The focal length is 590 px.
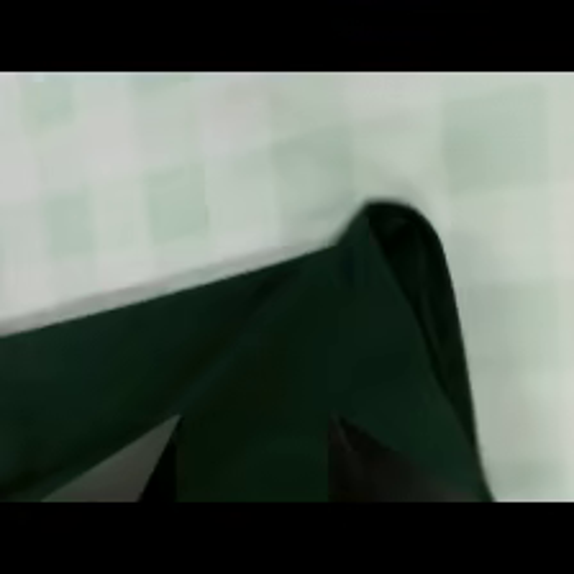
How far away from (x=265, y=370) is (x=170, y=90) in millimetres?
154

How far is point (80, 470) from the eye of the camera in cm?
35.2

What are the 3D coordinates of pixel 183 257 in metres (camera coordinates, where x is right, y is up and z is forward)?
(-0.036, 0.033, 0.319)

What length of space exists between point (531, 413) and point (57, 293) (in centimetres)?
27.0

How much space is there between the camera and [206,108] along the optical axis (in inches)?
11.79

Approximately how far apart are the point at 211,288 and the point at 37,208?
131 mm

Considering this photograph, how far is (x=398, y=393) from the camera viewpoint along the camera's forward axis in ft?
0.893

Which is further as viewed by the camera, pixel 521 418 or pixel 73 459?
pixel 73 459

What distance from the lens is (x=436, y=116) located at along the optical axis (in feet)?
0.825

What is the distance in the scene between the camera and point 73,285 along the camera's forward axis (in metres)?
0.357

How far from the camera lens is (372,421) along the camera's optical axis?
0.276m

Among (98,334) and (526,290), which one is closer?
(526,290)

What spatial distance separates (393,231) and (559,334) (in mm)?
81

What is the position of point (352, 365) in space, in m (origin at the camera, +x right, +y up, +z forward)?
(0.049, -0.022, 0.281)

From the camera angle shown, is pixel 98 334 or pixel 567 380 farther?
pixel 98 334

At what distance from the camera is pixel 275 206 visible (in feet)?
0.955

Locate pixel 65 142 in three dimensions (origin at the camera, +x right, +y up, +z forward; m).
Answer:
(-0.107, 0.103, 0.343)

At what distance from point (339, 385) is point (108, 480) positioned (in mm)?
162

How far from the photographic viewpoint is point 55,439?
1.159 feet

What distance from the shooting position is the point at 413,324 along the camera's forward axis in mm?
267

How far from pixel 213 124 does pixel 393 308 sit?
0.130 meters
